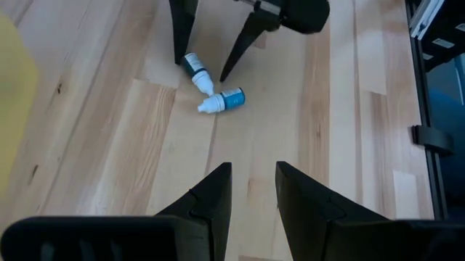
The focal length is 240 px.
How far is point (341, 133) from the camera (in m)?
0.275
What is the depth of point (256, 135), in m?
0.247
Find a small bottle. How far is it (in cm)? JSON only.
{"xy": [192, 65], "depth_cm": 23.4}
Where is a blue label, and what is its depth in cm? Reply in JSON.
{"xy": [233, 96], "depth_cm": 23.4}
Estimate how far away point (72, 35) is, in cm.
23.0
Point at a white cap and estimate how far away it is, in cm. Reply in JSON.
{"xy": [202, 82], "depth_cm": 23.4}
